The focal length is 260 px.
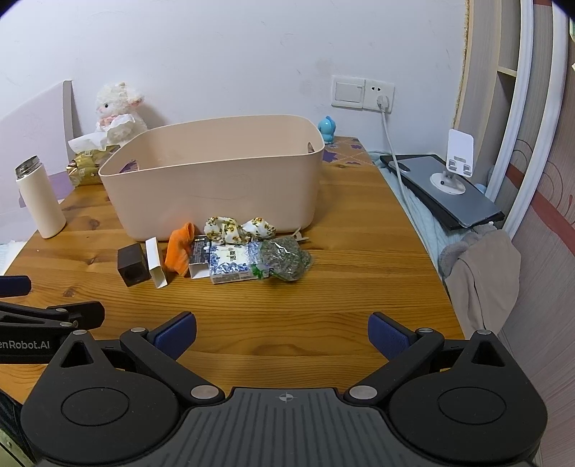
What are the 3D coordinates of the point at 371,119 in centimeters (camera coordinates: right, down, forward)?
(24.1, -37.2, 66.2)

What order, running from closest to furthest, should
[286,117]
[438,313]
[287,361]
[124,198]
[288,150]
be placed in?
[287,361], [438,313], [124,198], [286,117], [288,150]

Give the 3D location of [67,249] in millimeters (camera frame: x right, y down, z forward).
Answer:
(-370, -5, 347)

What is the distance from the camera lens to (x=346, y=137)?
27.23 inches

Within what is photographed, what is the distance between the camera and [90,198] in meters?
0.473

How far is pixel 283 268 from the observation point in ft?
0.929

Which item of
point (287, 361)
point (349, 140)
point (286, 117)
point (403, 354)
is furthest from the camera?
point (349, 140)

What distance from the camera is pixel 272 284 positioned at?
30.1 centimetres

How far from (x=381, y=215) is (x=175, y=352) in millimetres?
373

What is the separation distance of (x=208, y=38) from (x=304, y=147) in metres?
0.441

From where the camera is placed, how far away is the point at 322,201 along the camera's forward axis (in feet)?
1.412

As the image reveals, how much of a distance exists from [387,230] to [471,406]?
355 mm

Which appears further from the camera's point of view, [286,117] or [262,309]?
[286,117]

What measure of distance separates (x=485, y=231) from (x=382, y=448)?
0.608 m

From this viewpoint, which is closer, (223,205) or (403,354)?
(403,354)

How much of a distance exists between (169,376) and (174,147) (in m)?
0.469

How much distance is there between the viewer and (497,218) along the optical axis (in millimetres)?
495

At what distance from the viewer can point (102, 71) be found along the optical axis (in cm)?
51.2

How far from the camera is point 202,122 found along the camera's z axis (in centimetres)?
41.7

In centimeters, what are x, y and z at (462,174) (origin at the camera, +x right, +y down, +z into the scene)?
(39.0, -17.3, 48.1)

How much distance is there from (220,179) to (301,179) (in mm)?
91

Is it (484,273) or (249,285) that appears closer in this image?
(249,285)

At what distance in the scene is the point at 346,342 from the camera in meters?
0.245
